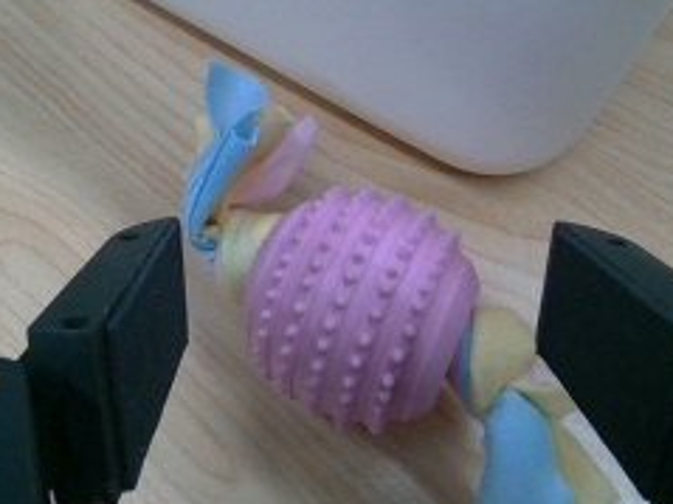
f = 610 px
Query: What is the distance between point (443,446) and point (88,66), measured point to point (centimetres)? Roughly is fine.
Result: Approximately 18 cm.
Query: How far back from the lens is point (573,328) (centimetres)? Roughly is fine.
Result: Approximately 10 cm.
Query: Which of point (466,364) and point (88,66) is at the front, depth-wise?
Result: Point (466,364).
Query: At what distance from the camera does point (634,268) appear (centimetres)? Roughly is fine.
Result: Approximately 9 cm.
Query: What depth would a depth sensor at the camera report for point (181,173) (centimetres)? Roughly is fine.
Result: Approximately 20 cm.
